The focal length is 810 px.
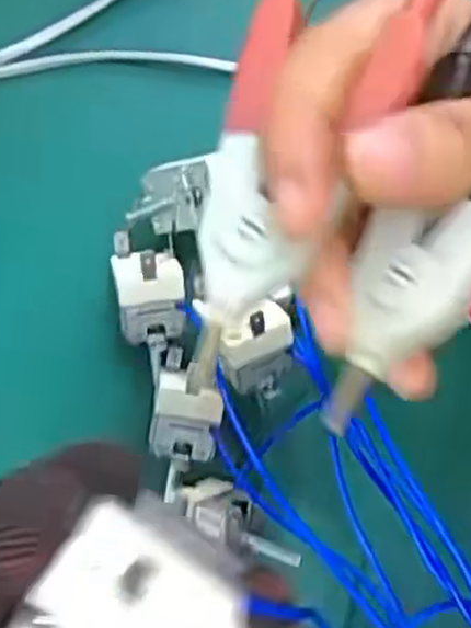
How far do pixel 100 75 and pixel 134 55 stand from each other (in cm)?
1.9

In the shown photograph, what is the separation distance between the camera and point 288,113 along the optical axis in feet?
0.52

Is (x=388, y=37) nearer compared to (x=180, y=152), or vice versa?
(x=388, y=37)

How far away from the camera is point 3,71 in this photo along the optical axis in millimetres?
396

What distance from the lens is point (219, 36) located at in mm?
405

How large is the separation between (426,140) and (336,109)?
0.02 m

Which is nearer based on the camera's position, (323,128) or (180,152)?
(323,128)

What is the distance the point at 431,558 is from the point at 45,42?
29.6 cm

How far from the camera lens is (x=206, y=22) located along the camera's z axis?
0.41 m

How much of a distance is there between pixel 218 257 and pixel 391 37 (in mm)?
60

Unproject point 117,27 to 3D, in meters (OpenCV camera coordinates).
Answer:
(-0.059, -0.143, 0.403)

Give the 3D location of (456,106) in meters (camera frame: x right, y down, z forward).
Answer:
(0.046, -0.043, 0.169)

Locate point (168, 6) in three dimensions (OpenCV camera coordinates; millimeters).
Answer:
(-34, -156, 409)

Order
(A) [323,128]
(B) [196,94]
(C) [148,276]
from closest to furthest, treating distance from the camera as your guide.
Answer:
(A) [323,128]
(C) [148,276]
(B) [196,94]

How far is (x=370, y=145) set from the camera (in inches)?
6.19

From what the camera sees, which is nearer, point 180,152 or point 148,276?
point 148,276

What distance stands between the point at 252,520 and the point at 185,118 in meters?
0.20

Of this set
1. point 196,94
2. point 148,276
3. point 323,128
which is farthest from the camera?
point 196,94

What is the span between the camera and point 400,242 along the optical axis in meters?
0.17

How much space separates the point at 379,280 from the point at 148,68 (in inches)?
10.55

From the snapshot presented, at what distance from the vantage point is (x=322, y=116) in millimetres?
159

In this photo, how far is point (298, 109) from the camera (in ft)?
0.52

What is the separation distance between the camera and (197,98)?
401 mm
